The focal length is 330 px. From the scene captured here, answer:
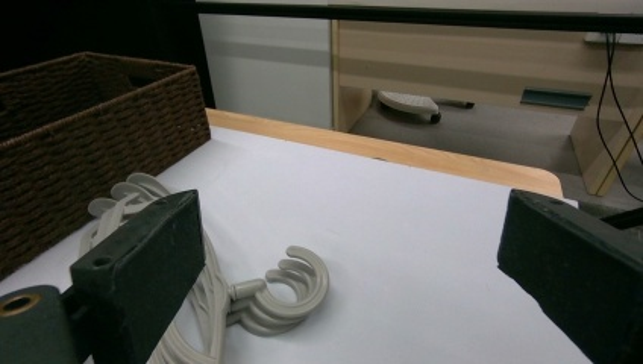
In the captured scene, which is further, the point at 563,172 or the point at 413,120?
the point at 413,120

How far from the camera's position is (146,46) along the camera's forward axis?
1.396 metres

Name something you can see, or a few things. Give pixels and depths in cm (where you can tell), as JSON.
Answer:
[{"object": "hangers", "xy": [281, 291]}, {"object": "wooden desk", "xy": [469, 52], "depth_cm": 124.7}]

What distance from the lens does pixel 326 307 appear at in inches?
11.23

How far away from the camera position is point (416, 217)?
14.71 inches

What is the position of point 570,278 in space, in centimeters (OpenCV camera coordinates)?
(5.5, 2.1, 7.2)

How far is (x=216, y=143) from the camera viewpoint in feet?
1.756

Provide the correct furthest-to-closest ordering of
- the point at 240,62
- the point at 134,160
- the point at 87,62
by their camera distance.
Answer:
the point at 240,62 → the point at 87,62 → the point at 134,160

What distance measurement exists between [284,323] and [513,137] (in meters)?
1.797

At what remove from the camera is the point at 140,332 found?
63 mm

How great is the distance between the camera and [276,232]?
0.362m

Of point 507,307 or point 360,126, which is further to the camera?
point 360,126

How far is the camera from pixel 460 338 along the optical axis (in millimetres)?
257

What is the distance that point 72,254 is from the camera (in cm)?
34.4

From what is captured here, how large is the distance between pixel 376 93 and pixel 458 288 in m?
1.947

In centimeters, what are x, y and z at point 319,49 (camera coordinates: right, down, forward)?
(-0.8, -59.0, 146.5)

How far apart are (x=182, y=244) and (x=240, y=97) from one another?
6.030 ft

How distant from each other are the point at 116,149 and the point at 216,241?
17.4 centimetres
